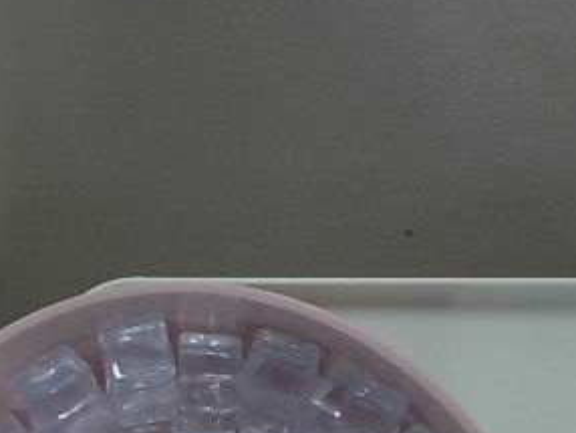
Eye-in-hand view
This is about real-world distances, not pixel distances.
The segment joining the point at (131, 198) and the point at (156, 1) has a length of three inches.
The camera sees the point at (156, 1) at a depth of fifteen inches.
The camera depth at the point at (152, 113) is fourteen inches.
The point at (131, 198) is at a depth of fourteen inches.
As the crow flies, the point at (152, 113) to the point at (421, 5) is four inches.
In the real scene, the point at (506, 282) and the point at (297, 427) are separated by four inches, point to point.
